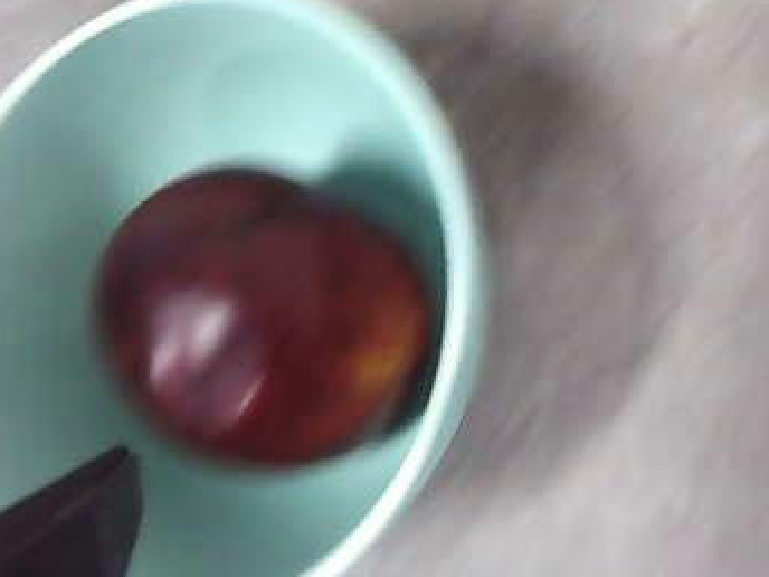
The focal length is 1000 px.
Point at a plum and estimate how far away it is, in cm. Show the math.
Pixel: (262, 316)
Opposite edges: (103, 255), (409, 386)
Size in pixels = sqrt((409 - 103)**2 + (386 - 255)**2) = 333 px
Real size ~ 6.4 cm
Distance from the camera = focal length * real size / size in pixels = 1000 * 6.4 / 333 = 19.2 cm
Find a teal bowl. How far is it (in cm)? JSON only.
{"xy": [222, 70], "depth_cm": 21.7}
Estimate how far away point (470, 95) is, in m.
0.23
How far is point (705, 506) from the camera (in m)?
0.20
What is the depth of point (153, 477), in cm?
21.8
